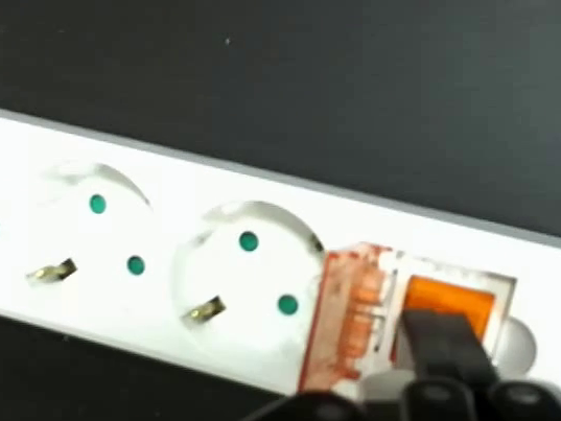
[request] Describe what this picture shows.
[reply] A white power strip with round sockets and an orange switch lies on a dark surface, with a dark gripper reaching over the switch.
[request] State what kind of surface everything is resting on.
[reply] A plain, dark surface
[request] Estimate the true distance between the spot at pixel (x=164, y=336) and the spot at pixel (x=0, y=228).
[reply] 52mm.
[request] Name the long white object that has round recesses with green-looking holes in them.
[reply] It is a power strip with round sockets.
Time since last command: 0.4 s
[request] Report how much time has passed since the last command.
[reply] 0.4 seconds have passed since the last command.
[request] What distance is the orange switch near (x=465, y=299) from the camera at?
[reply] 172mm.
[request] How far from the orange switch near (x=465, y=299) is the spot at pixel (x=438, y=79)?
[reply] 66mm.
[request] If you measured straight from the spot at pixel (x=443, y=18) to the spot at pixel (x=329, y=213) with a ruler, what would you get?
[reply] 68mm.
